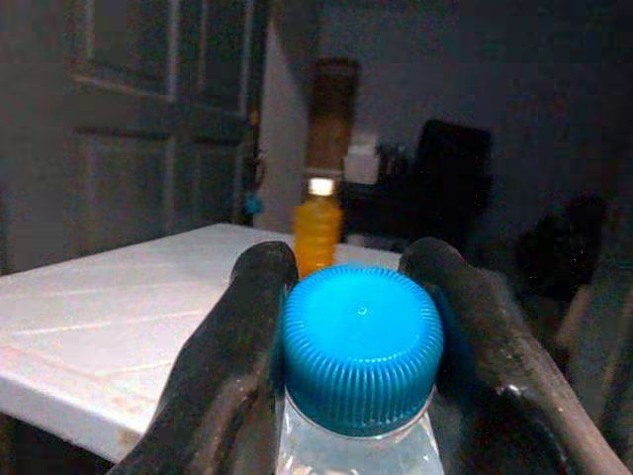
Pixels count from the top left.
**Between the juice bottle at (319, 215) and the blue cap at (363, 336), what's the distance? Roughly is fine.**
About 47 cm

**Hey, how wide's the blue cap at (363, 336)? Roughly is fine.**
About 3 cm

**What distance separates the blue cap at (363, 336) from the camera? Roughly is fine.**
About 7 cm

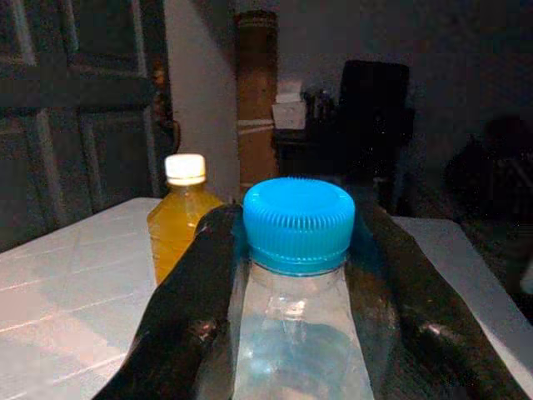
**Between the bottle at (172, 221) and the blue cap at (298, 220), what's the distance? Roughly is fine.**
About 19 cm

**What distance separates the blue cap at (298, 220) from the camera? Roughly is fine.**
About 8 cm

